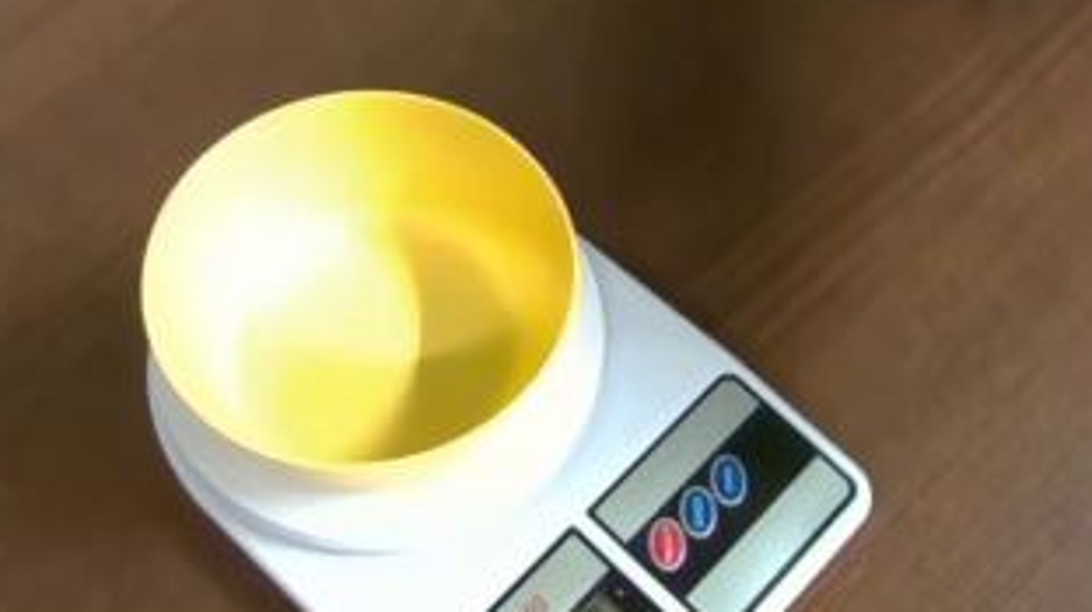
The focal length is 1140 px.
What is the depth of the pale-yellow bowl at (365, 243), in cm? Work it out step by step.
Real size ~ 11.2 cm
Edge pixels: (222, 143), (496, 417)
Apparent size = sqrt((496 - 222)**2 + (417 - 143)**2) = 387 px
Depth = focal length * real size / apparent size = 1140 * 11.2 / 387 = 33.0 cm
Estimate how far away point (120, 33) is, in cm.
46.0
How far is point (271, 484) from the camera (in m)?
0.333
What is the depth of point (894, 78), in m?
0.438
